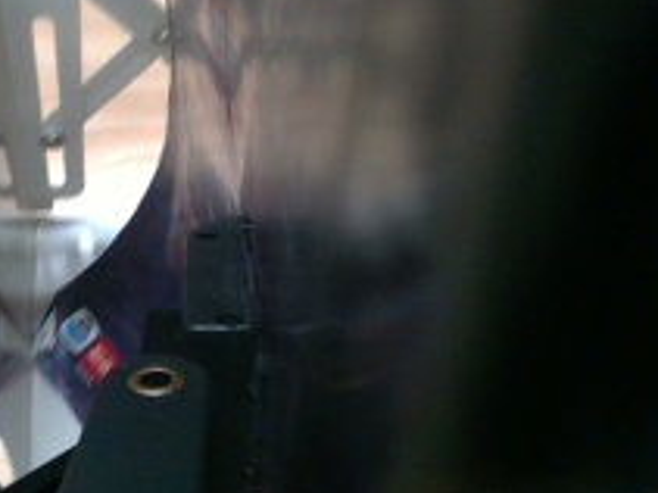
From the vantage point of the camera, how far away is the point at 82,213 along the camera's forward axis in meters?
0.285

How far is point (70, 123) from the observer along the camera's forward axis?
0.750 ft

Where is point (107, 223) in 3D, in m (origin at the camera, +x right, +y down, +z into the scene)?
(-0.098, -0.010, 0.287)

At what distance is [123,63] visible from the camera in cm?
21.6

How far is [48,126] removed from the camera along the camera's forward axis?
0.228 metres

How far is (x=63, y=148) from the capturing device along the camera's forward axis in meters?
0.241

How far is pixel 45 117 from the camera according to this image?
225 mm

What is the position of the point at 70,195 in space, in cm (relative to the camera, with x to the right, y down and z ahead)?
(-10.9, -2.2, 27.3)

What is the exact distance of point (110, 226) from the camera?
0.287 meters

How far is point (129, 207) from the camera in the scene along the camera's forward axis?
294 millimetres

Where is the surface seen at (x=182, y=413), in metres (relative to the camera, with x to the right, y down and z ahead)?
(-0.015, 0.017, 0.068)

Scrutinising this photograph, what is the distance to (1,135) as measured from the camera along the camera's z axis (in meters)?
0.222
